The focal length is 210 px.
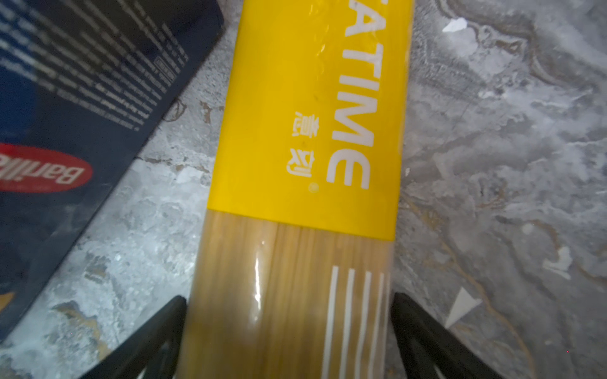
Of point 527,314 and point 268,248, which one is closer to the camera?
point 268,248

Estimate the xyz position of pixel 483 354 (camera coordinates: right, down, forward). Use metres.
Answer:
(0.086, 0.069, 0.093)

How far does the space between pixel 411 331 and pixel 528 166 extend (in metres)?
0.093

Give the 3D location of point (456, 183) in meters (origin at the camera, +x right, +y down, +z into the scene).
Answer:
(0.081, -0.001, 0.102)

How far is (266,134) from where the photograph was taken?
7.8 cm

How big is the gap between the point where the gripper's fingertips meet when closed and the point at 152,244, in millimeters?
72

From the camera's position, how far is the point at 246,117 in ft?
0.261

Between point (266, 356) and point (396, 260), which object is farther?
point (396, 260)

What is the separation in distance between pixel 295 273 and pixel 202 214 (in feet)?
0.193

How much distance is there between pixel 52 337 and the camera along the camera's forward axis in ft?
0.340

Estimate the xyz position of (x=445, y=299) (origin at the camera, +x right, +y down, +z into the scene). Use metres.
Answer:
(0.072, 0.049, 0.096)

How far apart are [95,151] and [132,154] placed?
0.020m

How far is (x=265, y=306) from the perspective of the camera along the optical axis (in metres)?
0.071

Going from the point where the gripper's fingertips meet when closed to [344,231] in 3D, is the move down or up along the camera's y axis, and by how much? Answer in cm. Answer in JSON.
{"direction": "up", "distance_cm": 3.6}

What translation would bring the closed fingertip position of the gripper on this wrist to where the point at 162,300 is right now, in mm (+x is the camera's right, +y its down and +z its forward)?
(-60, 2, 9)

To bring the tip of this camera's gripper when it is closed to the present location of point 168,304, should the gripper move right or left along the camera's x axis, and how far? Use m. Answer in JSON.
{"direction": "left", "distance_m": 0.046}

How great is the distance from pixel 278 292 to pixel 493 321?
0.330ft

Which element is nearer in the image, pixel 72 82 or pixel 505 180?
pixel 72 82

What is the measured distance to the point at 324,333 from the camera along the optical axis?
2.75 inches

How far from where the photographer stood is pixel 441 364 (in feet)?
0.221

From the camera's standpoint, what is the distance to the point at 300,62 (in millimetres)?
81

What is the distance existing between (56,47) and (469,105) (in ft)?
0.539

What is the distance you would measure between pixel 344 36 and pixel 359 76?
0.016 meters

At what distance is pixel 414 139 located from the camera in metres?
0.106

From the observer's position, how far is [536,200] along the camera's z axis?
0.326 feet
